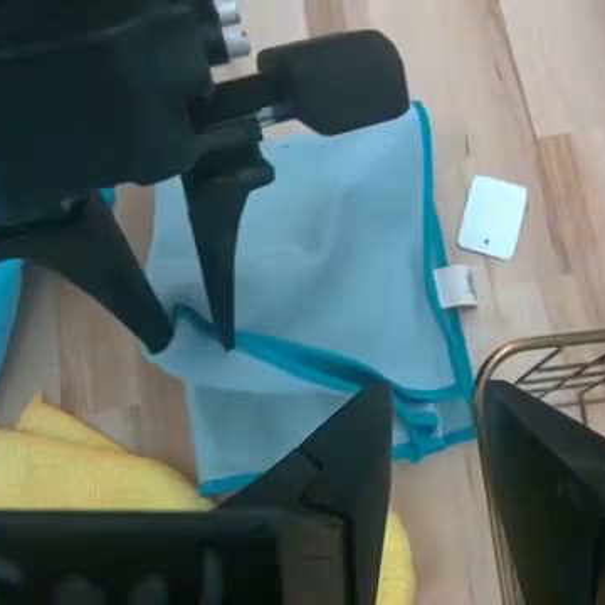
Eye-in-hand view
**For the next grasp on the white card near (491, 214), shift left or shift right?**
right

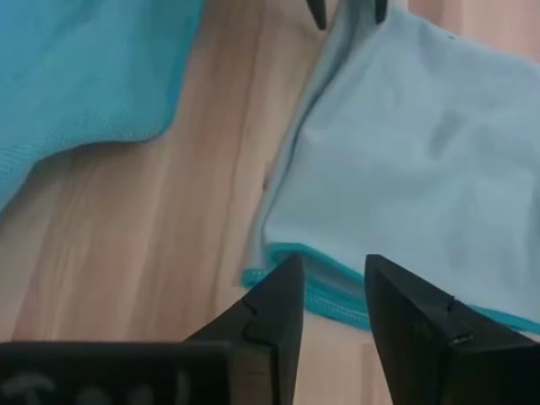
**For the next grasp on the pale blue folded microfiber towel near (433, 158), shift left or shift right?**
right

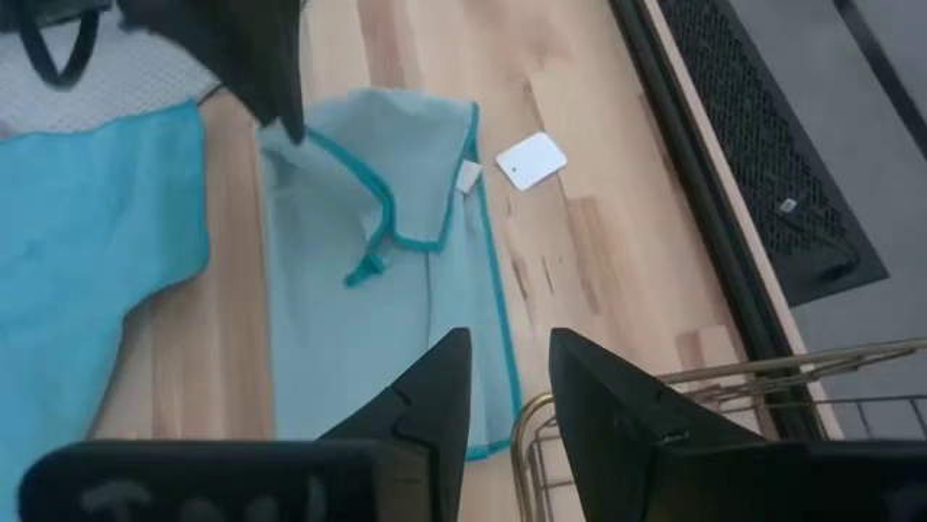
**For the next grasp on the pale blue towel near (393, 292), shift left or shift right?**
left

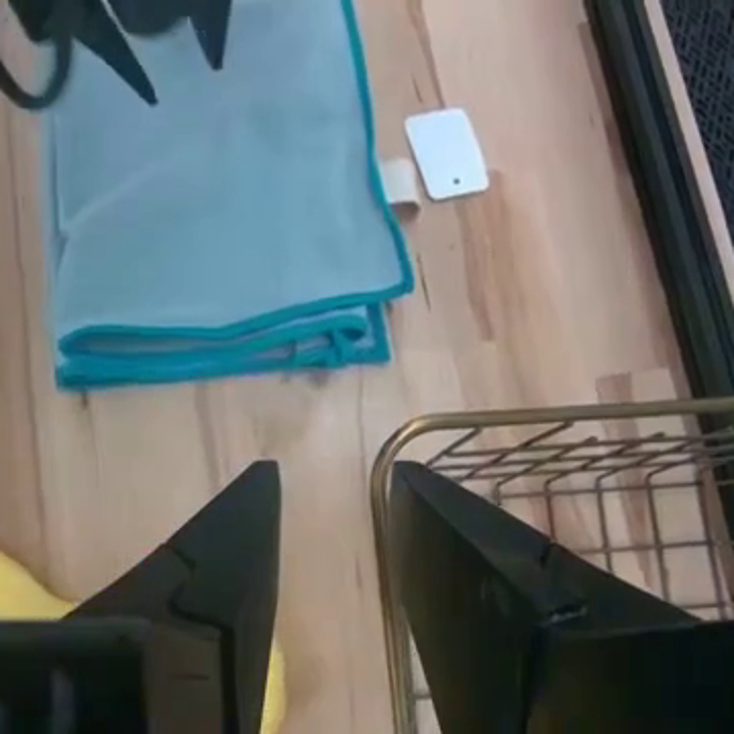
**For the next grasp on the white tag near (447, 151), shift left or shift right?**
right

